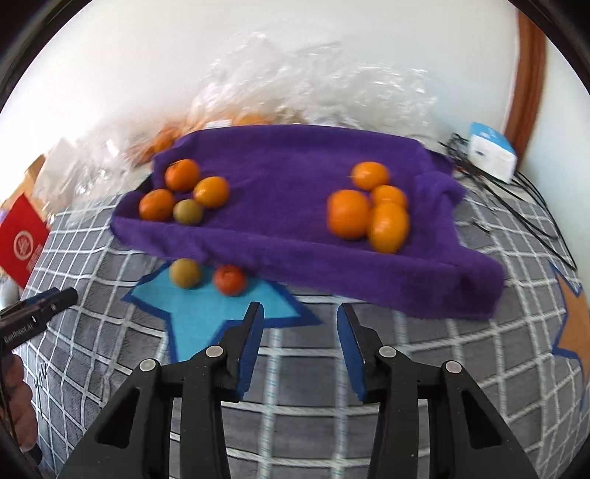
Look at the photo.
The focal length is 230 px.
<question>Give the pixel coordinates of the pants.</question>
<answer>not in this picture</answer>
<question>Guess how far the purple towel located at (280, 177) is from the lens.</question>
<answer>10 inches</answer>
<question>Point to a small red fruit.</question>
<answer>(229, 279)</answer>
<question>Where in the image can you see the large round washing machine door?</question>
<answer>not visible</answer>
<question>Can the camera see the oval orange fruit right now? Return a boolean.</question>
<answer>true</answer>
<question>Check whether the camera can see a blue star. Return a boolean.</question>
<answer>true</answer>
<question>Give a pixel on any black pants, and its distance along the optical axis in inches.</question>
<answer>not found</answer>
